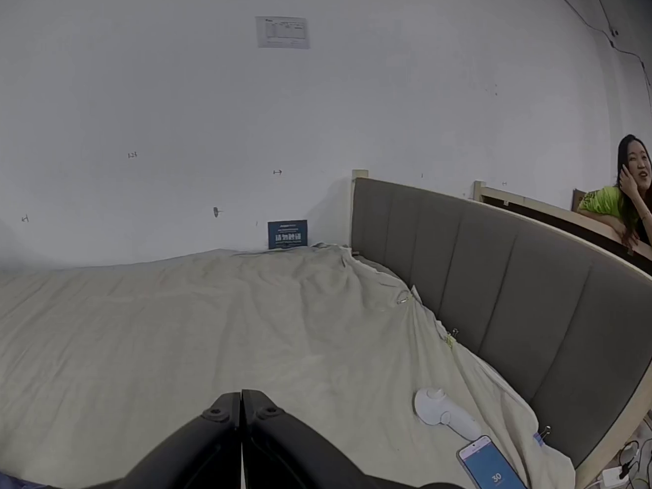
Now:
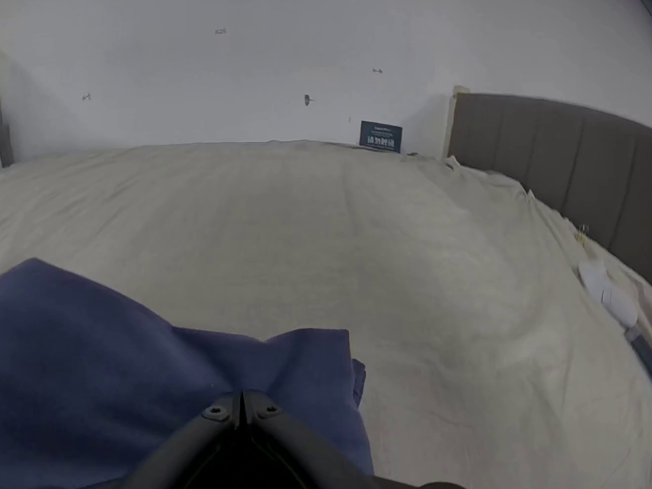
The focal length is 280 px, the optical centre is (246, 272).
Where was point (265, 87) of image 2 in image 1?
[178, 205]
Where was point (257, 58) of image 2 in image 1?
[167, 178]
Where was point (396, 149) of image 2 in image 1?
[304, 242]
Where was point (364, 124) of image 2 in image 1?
[271, 225]
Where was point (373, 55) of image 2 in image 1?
[273, 157]
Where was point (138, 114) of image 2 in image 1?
[71, 235]
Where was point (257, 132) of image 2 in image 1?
[177, 246]
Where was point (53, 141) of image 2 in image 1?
[1, 257]
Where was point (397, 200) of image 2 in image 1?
[260, 356]
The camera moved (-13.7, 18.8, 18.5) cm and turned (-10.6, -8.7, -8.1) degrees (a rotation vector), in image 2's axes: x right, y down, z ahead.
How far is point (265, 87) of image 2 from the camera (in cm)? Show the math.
In image 1: (178, 205)
Lens distortion: too large to triangulate
Depth ≈ 93.9 cm
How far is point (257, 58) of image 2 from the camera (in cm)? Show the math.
In image 1: (167, 178)
Lens distortion: too large to triangulate
Depth ≈ 87.8 cm
